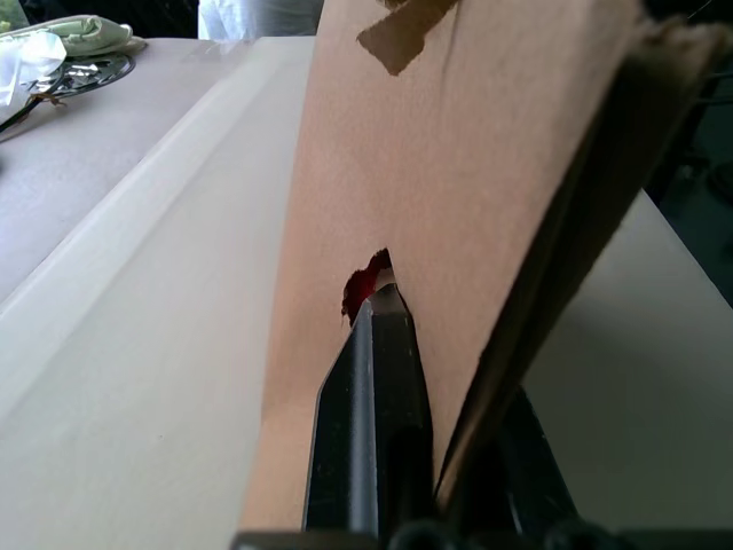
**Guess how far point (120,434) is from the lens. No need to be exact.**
18 cm

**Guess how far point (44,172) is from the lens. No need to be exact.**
35 cm

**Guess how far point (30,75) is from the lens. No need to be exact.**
43 cm

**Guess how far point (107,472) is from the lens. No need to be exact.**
17 cm

